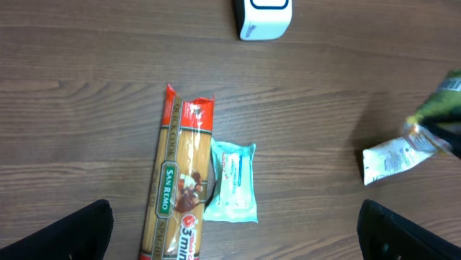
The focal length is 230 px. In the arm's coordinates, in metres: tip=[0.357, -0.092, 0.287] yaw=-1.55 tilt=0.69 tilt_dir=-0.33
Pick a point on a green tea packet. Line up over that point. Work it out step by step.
Green tea packet: at (449, 97)
Going straight down, the gripper lands at: (182, 184)
Offset right in the image: about 0.351 m
Offset up in the image: about 0.123 m
Image right, in the arm's axes = (cos(yaw), sin(yaw)) = (cos(-1.55), sin(-1.55)) = (0.021, -1.000)
Image up, in the arm's axes = (-sin(yaw), cos(yaw)) = (1.000, 0.021)
Move = offset right * image right + offset up * image up = 0.351 * (0.021, -1.000) + 0.123 * (1.000, 0.021) = (0.130, -0.348) m
Goal = tip + move = (0.357, -0.092) + (0.130, -0.348) = (0.487, -0.440) m
Distance to move = sqrt(0.130^2 + (-0.348)^2) = 0.371 m
Lined up before the move (within 0.02 m)? 0.371 >= 0.02, so no
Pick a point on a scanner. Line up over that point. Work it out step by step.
Scanner: at (264, 16)
Going straight down, the gripper lands at: (182, 184)
Offset right in the image: about 0.122 m
Offset up in the image: about 0.278 m
Image right, in the arm's axes = (cos(yaw), sin(yaw)) = (cos(-1.55), sin(-1.55)) = (0.021, -1.000)
Image up, in the arm's axes = (-sin(yaw), cos(yaw)) = (1.000, 0.021)
Move = offset right * image right + offset up * image up = 0.122 * (0.021, -1.000) + 0.278 * (1.000, 0.021) = (0.281, -0.116) m
Goal = tip + move = (0.357, -0.092) + (0.281, -0.116) = (0.638, -0.208) m
Distance to move = sqrt(0.281^2 + (-0.116)^2) = 0.304 m
Lined up before the move (within 0.02 m)? 0.304 >= 0.02, so no
